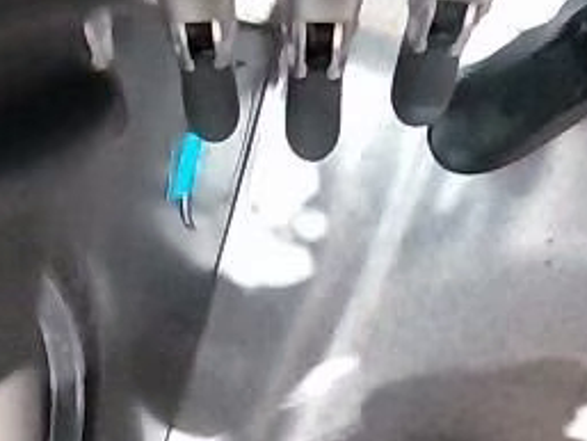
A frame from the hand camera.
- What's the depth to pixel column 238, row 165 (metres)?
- about 0.615 metres
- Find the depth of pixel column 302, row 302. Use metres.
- about 0.626 metres
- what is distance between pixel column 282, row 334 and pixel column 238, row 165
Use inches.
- about 6.0 inches
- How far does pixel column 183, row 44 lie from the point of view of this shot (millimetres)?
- about 163 millimetres
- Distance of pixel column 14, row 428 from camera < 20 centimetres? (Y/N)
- Y
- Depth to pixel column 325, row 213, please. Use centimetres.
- about 61.5 centimetres
